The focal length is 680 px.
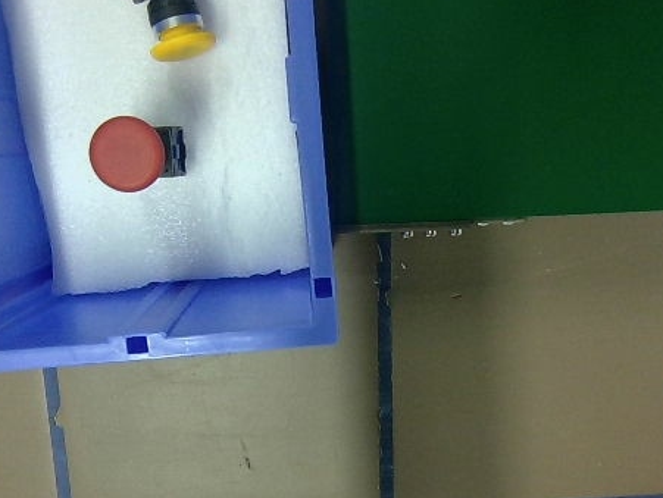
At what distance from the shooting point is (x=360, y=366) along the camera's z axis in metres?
0.49

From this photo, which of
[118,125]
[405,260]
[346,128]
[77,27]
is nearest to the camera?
[118,125]

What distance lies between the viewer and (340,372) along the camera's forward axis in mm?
487

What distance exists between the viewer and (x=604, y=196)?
0.40m

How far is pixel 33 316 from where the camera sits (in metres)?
0.40

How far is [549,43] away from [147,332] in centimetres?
26.9

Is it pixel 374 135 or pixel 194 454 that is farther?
pixel 194 454

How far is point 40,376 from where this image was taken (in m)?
0.48

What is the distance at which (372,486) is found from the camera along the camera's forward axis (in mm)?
500

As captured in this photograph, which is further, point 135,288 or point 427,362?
point 427,362

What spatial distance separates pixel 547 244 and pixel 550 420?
131 millimetres

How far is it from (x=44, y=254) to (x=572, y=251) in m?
0.36

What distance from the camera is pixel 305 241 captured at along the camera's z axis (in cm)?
43.9

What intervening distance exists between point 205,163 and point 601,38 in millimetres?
241

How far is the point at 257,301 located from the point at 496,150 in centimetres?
16.2

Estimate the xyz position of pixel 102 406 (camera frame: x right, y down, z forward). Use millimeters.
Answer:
(-166, 114, 484)

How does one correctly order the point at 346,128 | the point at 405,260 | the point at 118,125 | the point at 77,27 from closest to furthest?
the point at 118,125 < the point at 346,128 < the point at 77,27 < the point at 405,260

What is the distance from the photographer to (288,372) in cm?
48.5

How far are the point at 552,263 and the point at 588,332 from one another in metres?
0.06

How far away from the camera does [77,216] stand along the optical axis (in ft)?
1.41

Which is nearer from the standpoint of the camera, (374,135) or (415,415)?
(374,135)

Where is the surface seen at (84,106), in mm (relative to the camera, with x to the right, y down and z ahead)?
(-152, -88, 422)

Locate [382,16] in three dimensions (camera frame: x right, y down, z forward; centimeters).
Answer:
(2.8, -12.7, 38.4)
